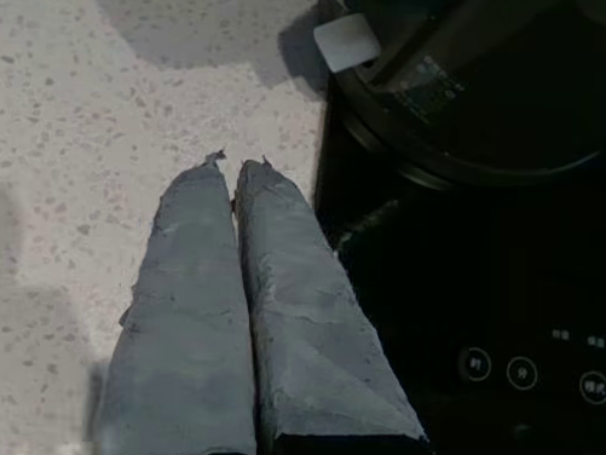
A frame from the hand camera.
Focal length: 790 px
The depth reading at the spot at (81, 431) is 27.2 cm.
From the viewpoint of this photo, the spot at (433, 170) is 32.4 cm away.
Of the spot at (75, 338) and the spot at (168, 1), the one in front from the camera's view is the spot at (75, 338).
